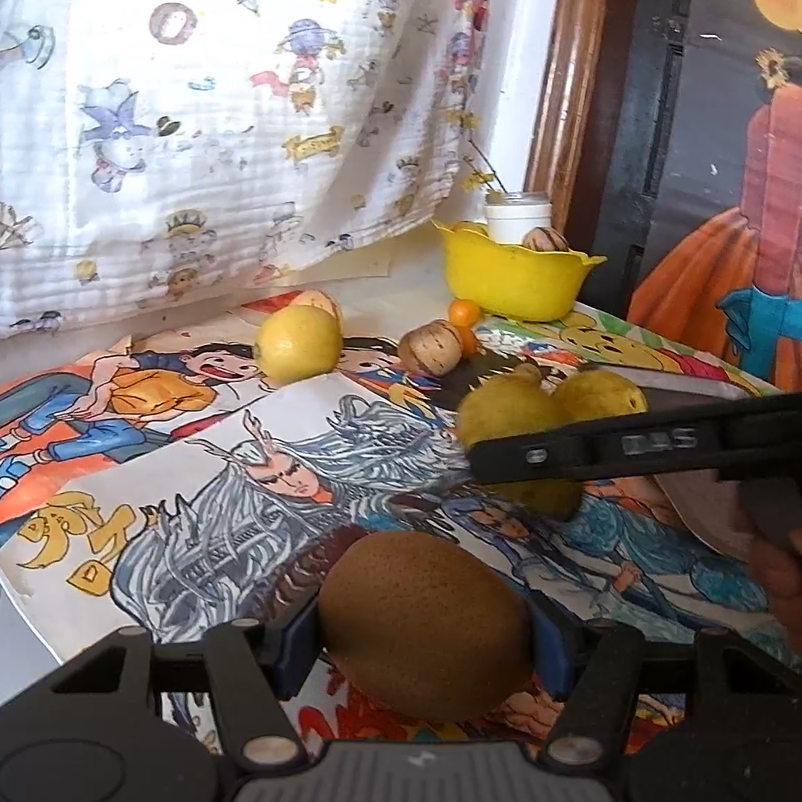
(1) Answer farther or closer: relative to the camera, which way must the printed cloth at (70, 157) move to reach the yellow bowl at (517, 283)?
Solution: farther
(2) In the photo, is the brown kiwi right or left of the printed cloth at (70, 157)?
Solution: right
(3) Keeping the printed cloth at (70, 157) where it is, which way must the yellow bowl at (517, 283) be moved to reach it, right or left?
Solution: left
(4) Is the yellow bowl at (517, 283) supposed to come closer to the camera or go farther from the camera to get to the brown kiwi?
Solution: closer
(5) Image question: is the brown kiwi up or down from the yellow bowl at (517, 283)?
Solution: down
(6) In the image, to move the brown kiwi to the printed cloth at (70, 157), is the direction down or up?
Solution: up
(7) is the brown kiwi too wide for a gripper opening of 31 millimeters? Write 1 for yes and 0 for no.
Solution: 1
